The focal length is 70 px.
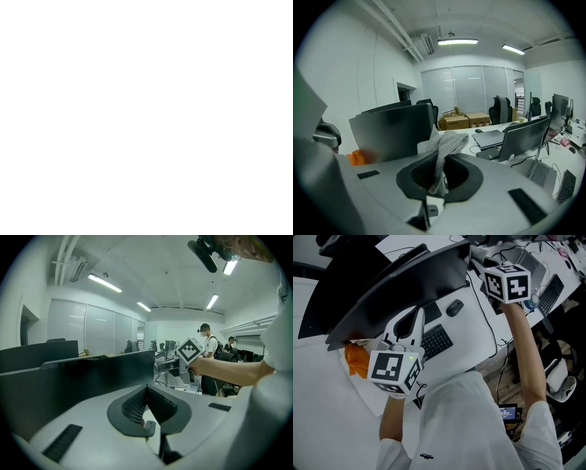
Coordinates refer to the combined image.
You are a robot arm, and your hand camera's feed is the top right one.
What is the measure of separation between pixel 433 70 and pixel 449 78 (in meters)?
0.67

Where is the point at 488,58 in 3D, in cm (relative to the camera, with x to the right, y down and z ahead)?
(189.1, -231.5, 197.7)

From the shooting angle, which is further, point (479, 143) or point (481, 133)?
point (481, 133)

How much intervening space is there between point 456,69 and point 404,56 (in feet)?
6.09

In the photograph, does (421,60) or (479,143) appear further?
(421,60)

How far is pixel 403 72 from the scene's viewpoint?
168.0cm

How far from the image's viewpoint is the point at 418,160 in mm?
72

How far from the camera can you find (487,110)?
2.50m

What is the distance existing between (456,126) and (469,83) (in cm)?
169.8

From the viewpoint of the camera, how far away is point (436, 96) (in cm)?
257.9

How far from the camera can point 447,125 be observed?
80.51 inches

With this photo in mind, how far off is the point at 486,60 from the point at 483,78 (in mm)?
792

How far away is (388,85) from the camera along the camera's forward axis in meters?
1.16

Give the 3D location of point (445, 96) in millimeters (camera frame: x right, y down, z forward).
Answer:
(158, -741, 2550)

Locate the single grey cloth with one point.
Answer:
[447, 141]

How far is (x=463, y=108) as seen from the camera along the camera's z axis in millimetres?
2594

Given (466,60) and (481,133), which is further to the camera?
(466,60)

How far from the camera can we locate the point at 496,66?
2.01 m
